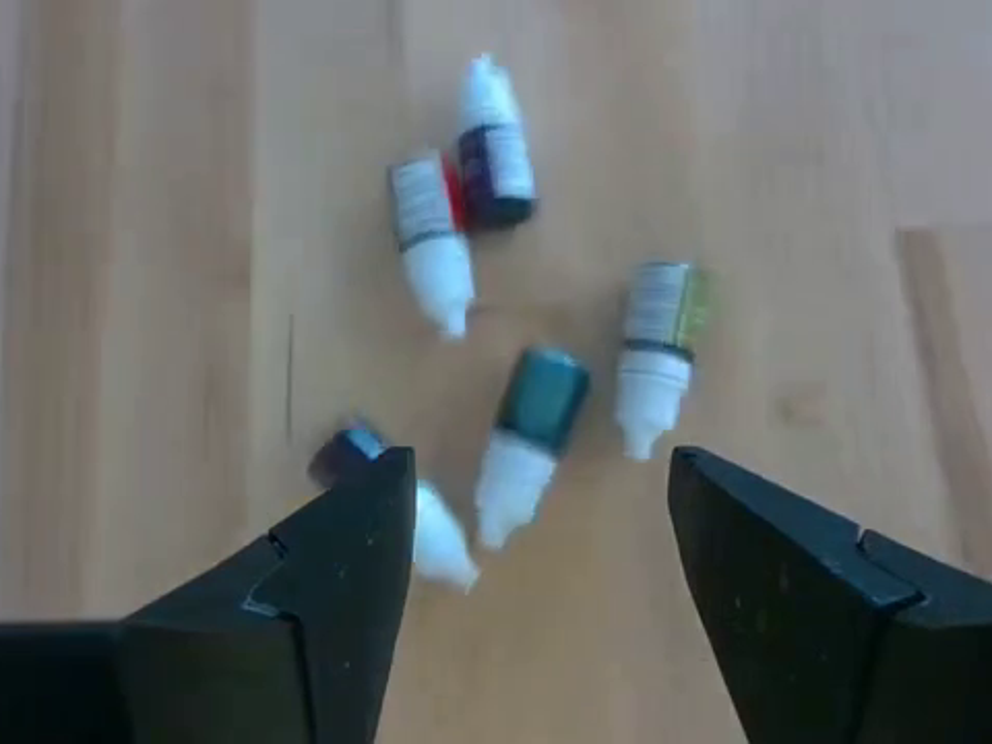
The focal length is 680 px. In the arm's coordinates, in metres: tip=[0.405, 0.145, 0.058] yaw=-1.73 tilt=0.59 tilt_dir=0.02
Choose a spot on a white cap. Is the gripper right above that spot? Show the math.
White cap: pixel (519, 466)
Going straight down, the gripper lands at: (568, 499)
Offset right in the picture ≈ -0.011 m
Offset up in the picture ≈ 0.006 m
Picture right, in the arm's axes = (cos(yaw), sin(yaw)) = (cos(-1.73), sin(-1.73)) = (-0.159, -0.987)
Picture up, in the arm's axes = (-sin(yaw), cos(yaw)) = (0.987, -0.159)
Move = offset right × picture right + offset up × picture up = -0.011 × (-0.159, -0.987) + 0.006 × (0.987, -0.159) = (0.008, 0.010) m
New position = tip + move = (0.405, 0.145) + (0.008, 0.010) = (0.413, 0.155) m
Length of the move = √(0.008² + 0.010²) = 0.013 m
Lined up (within 0.02 m)? 0.013 < 0.02, so yes
